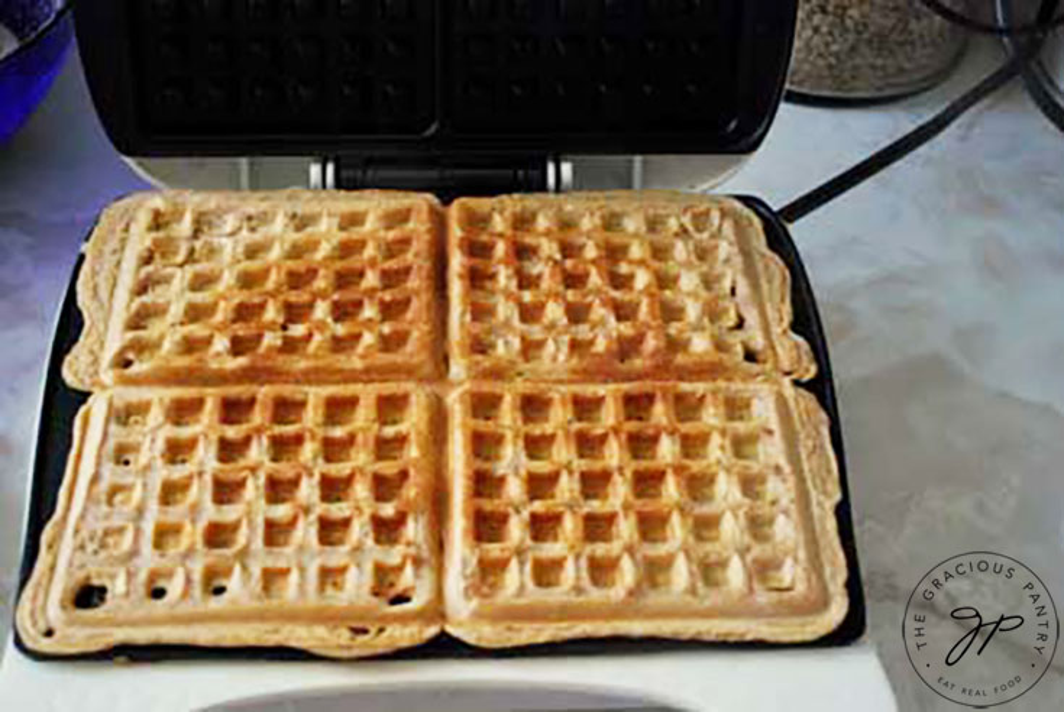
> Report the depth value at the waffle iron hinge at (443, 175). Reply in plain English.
The waffle iron hinge at (443, 175) sits 86.4 centimeters from the camera.
